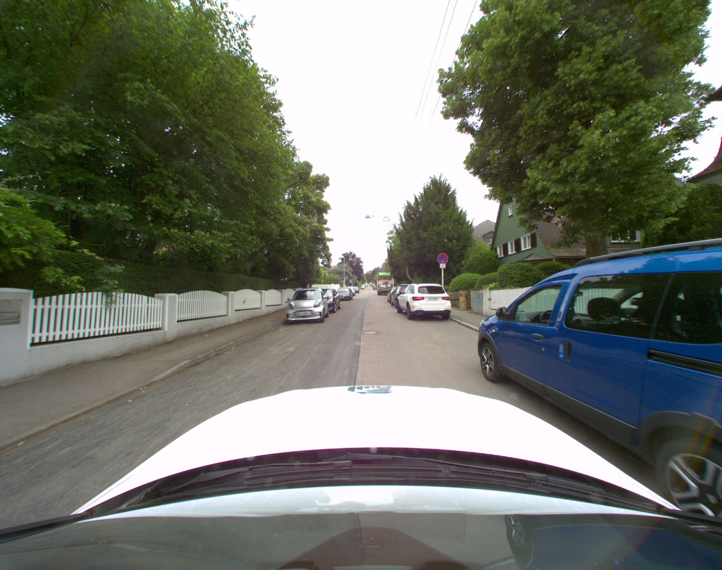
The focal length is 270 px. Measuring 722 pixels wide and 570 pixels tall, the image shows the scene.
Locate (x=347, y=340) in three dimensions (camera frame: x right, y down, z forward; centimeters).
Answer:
(-51, 157, 752)

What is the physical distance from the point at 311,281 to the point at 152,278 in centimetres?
1690

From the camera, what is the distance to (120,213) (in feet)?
19.4

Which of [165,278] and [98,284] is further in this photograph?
[165,278]

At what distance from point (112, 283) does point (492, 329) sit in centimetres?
781

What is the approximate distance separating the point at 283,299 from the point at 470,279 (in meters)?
12.9

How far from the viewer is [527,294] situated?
3.57m

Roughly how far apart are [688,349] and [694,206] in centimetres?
1824

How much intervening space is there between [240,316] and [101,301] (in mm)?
6366

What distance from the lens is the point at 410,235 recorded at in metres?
26.6

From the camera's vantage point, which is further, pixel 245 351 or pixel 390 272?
pixel 390 272

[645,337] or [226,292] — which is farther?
[226,292]

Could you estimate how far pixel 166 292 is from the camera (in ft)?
27.3

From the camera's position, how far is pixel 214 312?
10.3 metres

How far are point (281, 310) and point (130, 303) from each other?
11.0 m

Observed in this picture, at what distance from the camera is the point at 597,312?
4.04 m

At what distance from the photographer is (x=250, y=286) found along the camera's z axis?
46.4 ft

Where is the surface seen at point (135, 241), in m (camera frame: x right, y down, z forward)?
(-7.04, -1.26, 8.24)

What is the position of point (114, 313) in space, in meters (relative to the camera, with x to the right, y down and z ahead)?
(-5.78, 0.68, 6.21)

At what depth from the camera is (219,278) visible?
36.7 ft

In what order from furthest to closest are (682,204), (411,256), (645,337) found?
1. (411,256)
2. (682,204)
3. (645,337)

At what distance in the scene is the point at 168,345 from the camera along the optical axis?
732cm

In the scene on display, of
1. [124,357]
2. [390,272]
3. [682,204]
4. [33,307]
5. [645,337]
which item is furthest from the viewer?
[390,272]
